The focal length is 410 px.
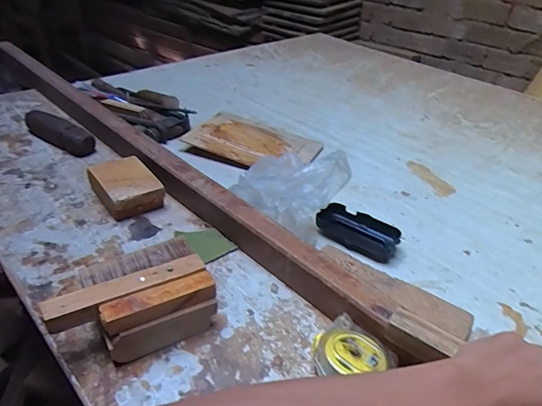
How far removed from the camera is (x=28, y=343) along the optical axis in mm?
1118

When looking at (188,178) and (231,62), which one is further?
(231,62)

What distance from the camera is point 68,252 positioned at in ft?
1.696

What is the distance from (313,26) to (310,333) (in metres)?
1.939

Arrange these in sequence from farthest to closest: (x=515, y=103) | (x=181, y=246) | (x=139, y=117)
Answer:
1. (x=515, y=103)
2. (x=139, y=117)
3. (x=181, y=246)

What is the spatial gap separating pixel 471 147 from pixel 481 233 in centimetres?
29.1

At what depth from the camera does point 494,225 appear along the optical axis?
0.613 m

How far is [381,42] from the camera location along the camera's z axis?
7.009 feet

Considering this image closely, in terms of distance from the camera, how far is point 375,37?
214.0 cm

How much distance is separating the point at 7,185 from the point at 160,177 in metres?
0.254

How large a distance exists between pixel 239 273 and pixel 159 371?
0.485 feet

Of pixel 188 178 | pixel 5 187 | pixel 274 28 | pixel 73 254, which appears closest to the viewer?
pixel 73 254

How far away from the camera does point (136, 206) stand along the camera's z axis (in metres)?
0.573

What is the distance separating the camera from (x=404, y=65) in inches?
48.01

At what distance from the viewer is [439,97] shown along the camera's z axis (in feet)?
3.421

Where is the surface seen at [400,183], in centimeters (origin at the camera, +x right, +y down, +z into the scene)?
(21.6, -3.2, 69.1)

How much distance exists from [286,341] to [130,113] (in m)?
0.584

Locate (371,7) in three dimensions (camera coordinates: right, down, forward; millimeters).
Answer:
(508, -993, 2092)

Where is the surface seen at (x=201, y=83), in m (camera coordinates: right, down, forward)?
(-0.179, -0.308, 1.060)

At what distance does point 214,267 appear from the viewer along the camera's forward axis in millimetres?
502

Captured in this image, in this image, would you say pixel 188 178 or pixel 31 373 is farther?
pixel 31 373

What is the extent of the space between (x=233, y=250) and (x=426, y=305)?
0.237m
